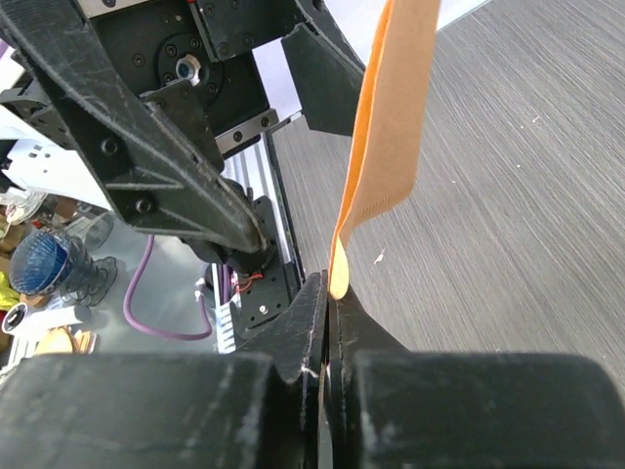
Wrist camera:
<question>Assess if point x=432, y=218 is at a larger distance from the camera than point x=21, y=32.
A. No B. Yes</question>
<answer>B. Yes</answer>
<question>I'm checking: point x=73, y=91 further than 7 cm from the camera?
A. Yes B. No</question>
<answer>A. Yes</answer>
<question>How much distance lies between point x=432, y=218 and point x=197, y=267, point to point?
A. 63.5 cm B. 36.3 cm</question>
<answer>B. 36.3 cm</answer>
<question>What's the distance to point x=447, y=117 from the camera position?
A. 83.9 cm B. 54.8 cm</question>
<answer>B. 54.8 cm</answer>
